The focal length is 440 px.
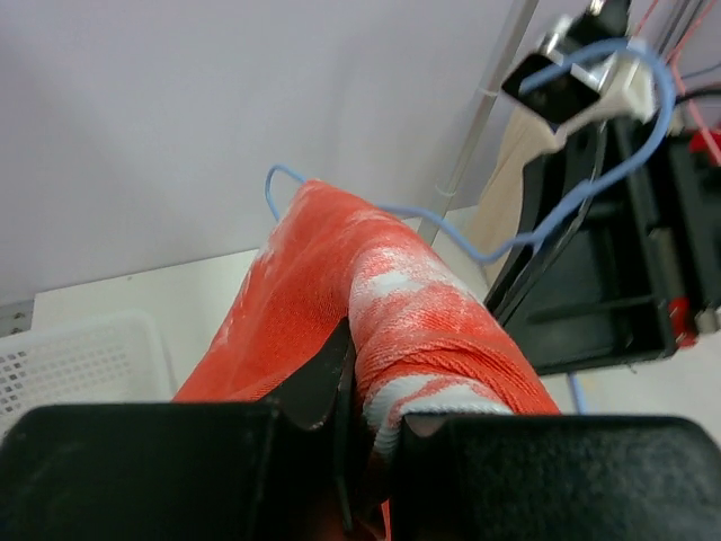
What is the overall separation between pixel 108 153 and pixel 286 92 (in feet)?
0.816

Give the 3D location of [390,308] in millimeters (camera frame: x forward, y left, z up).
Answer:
(108, -6, -9)

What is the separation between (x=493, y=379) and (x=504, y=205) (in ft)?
2.071

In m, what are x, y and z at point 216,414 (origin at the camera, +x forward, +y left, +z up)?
(0.034, 0.012, -0.011)

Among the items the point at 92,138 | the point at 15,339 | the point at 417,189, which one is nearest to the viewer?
the point at 15,339

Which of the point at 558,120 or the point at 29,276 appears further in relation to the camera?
the point at 29,276

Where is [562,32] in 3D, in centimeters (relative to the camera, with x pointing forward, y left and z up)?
(20.0, -9.0, 11.0)

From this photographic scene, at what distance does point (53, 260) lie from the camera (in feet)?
2.114

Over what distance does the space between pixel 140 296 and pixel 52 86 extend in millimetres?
313

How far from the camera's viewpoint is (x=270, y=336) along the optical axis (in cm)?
17.8

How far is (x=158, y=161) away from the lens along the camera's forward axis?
23.80 inches

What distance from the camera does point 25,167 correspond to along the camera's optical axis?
545 mm

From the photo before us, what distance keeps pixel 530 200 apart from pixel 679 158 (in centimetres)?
6.5

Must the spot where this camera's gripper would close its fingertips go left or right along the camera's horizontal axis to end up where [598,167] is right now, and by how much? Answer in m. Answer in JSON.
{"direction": "right", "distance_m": 0.093}

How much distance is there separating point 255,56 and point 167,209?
25.9cm

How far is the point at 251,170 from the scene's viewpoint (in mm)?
669

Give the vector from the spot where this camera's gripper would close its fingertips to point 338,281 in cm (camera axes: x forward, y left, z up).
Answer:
(0.5, 1.1, 1.6)

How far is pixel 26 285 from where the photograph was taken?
65.5cm

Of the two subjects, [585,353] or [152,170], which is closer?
[585,353]

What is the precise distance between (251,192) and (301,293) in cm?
56.1

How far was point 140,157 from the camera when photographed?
59.0 centimetres

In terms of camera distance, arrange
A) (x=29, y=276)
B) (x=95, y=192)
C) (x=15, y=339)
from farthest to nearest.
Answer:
(x=29, y=276) → (x=95, y=192) → (x=15, y=339)

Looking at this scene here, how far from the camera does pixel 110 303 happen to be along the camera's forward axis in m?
0.670

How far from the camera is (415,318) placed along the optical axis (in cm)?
10.2

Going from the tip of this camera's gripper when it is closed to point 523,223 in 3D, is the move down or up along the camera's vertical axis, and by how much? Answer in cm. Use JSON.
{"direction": "up", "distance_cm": 4.3}

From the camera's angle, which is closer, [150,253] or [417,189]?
[150,253]

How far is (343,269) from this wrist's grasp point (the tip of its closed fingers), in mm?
22
